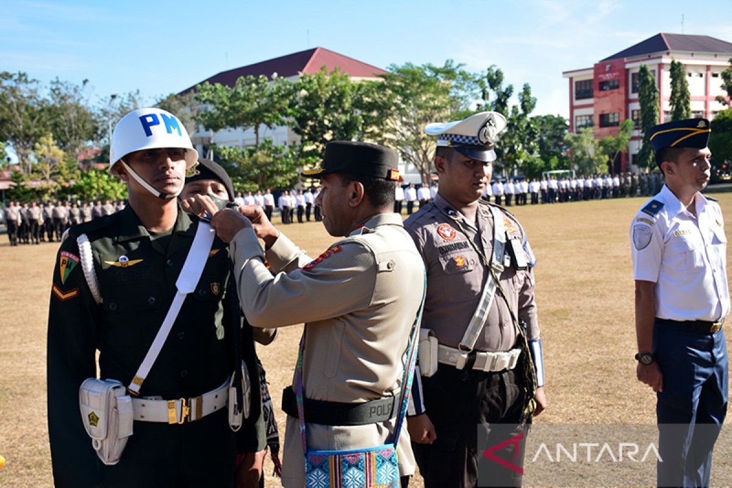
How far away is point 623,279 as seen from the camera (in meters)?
11.8

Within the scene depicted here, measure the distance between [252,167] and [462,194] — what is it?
123ft

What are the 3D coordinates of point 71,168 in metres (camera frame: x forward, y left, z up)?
(42.03, 17.77, 4.54)

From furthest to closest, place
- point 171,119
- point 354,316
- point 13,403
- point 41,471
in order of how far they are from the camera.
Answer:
point 13,403 > point 41,471 > point 171,119 > point 354,316

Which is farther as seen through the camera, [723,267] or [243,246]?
[723,267]

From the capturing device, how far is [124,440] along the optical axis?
2.68 m

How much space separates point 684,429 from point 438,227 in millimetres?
1688

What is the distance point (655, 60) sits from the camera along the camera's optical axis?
62656mm

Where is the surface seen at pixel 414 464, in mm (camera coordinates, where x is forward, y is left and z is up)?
(2787, -194, -881)

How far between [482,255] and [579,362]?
3.95 metres

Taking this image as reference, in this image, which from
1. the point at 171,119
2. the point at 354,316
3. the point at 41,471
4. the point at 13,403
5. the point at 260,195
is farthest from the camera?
the point at 260,195

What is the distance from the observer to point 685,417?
3.66 m

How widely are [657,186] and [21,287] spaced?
3943cm

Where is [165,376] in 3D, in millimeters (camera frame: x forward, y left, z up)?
(2768, 797, -526)

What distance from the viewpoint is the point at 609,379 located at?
640 cm

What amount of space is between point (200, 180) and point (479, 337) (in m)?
1.91

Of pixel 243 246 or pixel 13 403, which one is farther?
pixel 13 403

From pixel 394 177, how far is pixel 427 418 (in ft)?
4.12

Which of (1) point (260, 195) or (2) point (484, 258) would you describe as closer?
(2) point (484, 258)

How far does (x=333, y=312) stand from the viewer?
2.38m

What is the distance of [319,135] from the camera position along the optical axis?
4166cm

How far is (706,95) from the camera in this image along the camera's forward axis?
2566 inches

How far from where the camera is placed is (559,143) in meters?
71.1
